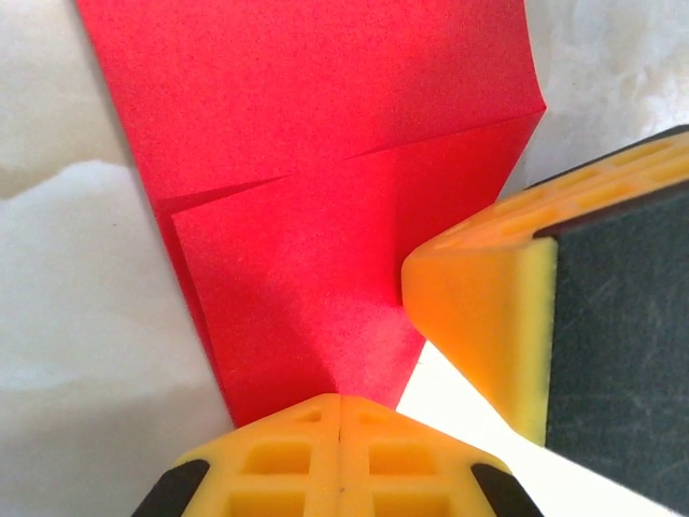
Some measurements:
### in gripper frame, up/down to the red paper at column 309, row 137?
up: 5.8cm

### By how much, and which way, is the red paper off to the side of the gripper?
left: 0.6cm

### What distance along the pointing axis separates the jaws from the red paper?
approx. 1.3cm

